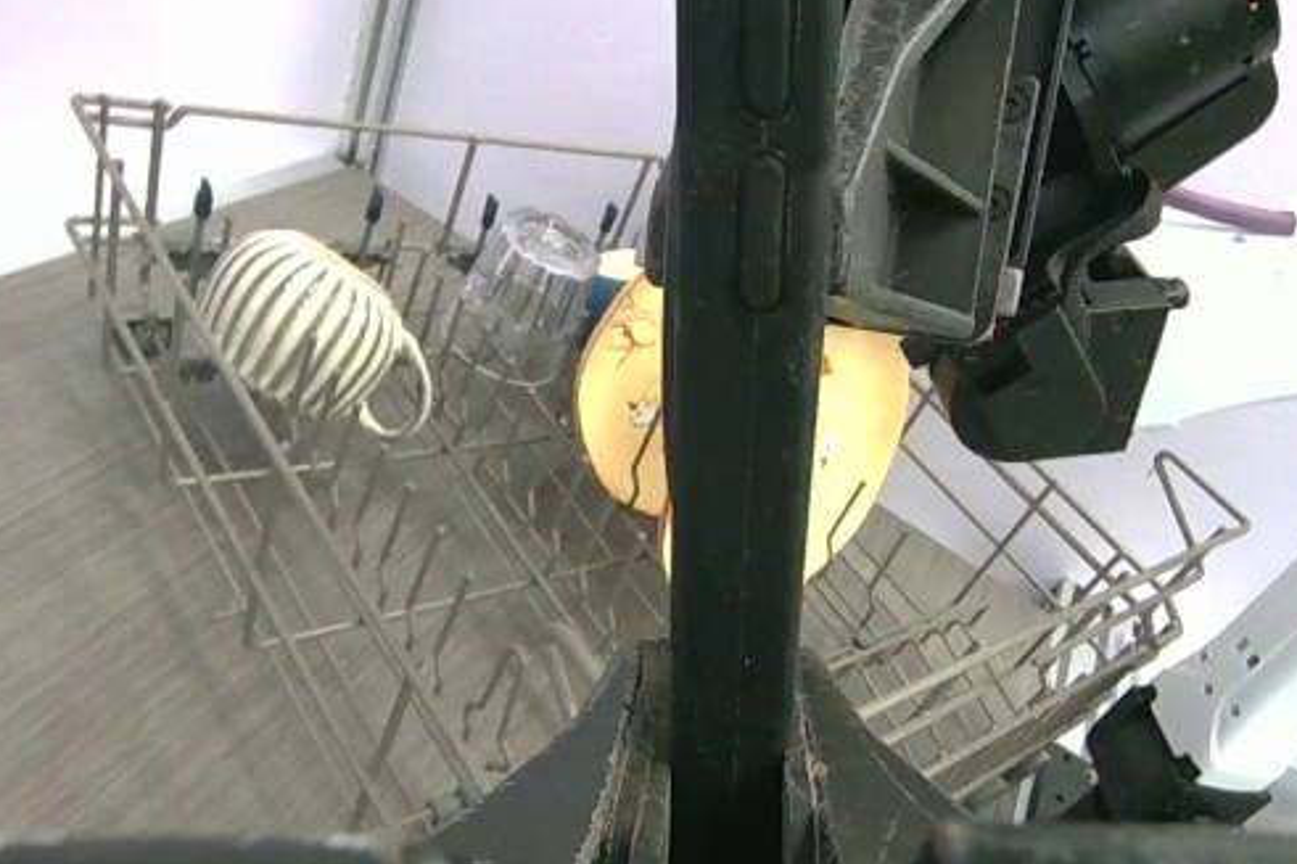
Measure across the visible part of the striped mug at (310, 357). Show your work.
Actual span ≈ 8.0 cm
Opposite edges: (280, 404), (365, 276)
Apparent span = √((365 - 280)² + (404 - 276)²) = 154 px
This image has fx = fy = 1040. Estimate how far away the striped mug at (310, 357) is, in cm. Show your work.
Distance from the camera = focal length × actual span / apparent span = 1040 × 8.0 / 154 = 54.0 cm
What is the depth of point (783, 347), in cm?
8.5
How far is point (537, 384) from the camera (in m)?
0.72
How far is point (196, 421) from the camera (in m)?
0.60
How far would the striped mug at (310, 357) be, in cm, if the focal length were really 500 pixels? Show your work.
Distance from the camera = focal length × actual span / apparent span = 500 × 8.0 / 154 = 26.0 cm
